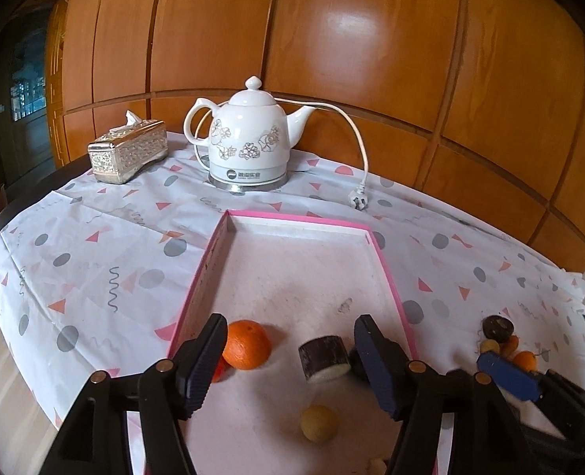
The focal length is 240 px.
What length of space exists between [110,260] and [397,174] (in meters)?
0.532

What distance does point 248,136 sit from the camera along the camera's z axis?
34.6 centimetres

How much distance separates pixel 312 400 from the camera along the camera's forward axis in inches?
5.87

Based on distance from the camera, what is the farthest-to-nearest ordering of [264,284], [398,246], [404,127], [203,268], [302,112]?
[404,127] → [302,112] → [398,246] → [264,284] → [203,268]

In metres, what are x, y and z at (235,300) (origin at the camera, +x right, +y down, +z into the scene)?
(-0.054, 0.058, 0.217)

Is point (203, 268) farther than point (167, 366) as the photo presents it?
Yes

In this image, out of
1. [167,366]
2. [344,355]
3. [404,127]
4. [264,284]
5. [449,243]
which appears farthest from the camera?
[404,127]

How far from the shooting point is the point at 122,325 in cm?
17.2

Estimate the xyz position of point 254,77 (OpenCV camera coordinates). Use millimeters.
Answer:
(-62, -269, 337)

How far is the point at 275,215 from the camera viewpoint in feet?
0.979

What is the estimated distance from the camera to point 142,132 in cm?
40.0

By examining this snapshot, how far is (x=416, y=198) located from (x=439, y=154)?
0.112 m

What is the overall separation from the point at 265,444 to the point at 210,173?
42.1 centimetres

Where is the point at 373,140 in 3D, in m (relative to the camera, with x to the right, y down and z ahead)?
(0.167, -0.202, 0.453)

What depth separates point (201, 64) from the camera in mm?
450

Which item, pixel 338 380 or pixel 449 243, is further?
pixel 449 243

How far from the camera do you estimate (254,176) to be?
38.9cm

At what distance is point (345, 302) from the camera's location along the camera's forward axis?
0.232 metres

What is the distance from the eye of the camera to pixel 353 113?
439 mm

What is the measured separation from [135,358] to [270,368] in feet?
0.376

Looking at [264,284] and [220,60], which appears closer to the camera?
[264,284]

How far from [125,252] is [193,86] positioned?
1.551 feet

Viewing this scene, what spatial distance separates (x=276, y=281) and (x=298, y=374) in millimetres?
100
